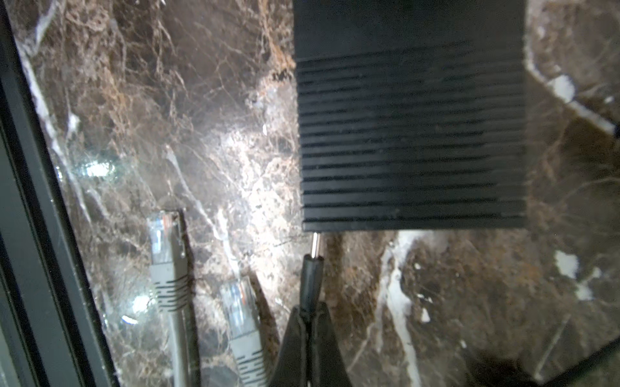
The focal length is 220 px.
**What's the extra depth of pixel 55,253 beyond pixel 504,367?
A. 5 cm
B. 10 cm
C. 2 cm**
C. 2 cm

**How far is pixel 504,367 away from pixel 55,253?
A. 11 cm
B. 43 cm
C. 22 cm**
C. 22 cm

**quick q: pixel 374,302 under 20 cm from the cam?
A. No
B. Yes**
B. Yes

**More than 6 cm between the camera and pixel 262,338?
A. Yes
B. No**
A. Yes

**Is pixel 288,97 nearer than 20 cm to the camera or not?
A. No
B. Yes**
B. Yes

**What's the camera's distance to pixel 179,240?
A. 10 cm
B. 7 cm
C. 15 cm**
A. 10 cm

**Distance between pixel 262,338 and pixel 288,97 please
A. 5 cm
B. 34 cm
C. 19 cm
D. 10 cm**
D. 10 cm

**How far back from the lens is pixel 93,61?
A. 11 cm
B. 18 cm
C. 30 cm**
A. 11 cm

